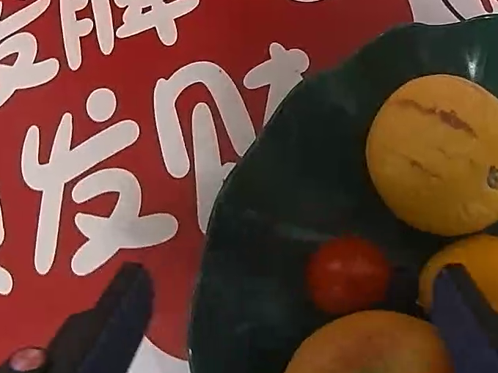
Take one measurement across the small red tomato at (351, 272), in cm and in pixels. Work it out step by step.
Actual size ≈ 2.8 cm
Opposite edges: (306, 285), (389, 262)
Size in the image = √((389 - 306)² + (285 - 262)²) = 86 px
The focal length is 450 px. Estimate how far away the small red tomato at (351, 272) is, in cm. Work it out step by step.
Distance from the camera = focal length · actual size / size in the image = 450 · 2.8 / 86 = 14.7 cm
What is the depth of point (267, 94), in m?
0.189
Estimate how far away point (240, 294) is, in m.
0.140
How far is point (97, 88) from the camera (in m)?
0.191
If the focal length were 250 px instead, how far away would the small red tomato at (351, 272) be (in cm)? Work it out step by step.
Distance from the camera = focal length · actual size / size in the image = 250 · 2.8 / 86 = 8.1 cm
